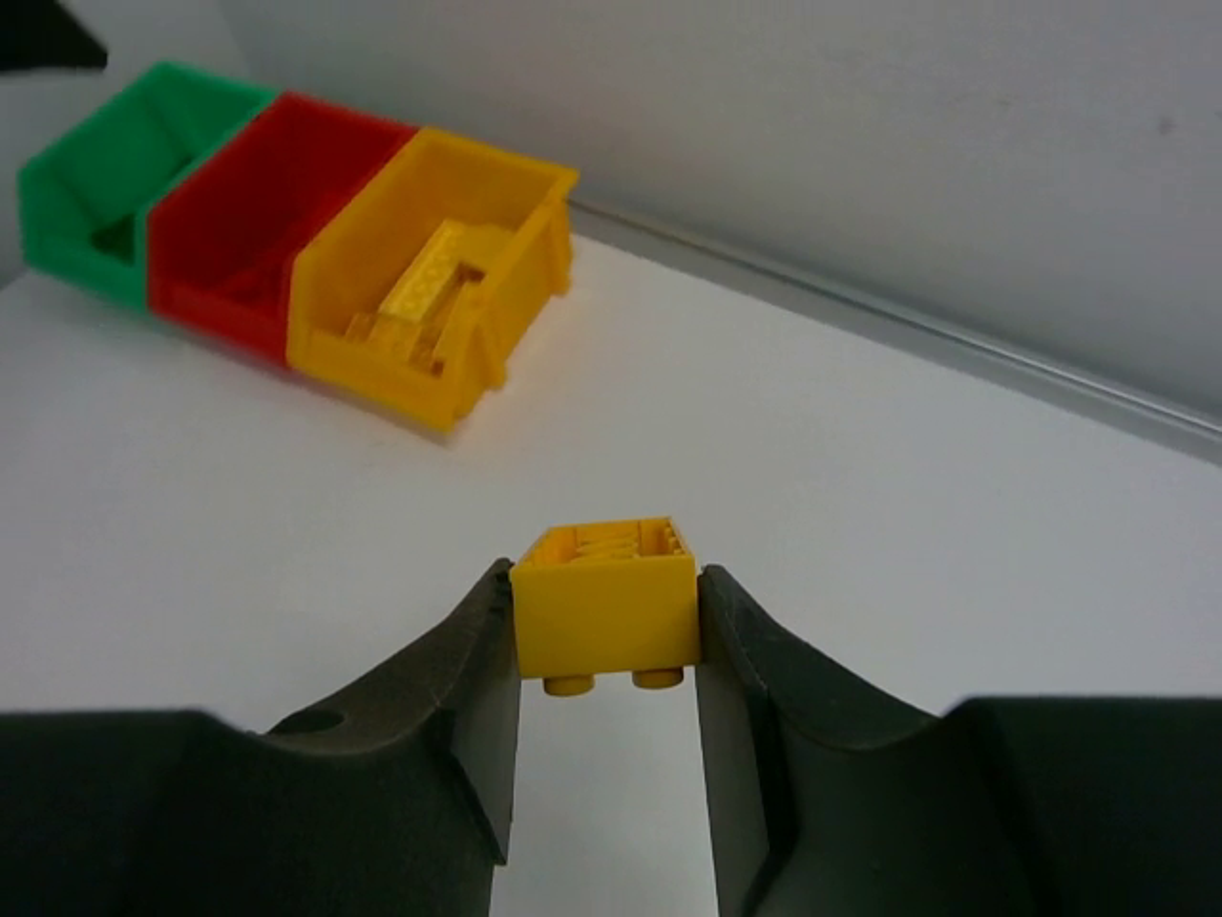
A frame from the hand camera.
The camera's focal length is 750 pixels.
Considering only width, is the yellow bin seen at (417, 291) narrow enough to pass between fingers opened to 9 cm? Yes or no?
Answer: No
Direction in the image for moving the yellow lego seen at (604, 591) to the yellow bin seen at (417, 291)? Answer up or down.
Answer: up
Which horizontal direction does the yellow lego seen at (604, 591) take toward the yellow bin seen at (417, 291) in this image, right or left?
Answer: left
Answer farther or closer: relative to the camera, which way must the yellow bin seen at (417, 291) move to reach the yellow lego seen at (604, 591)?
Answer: closer
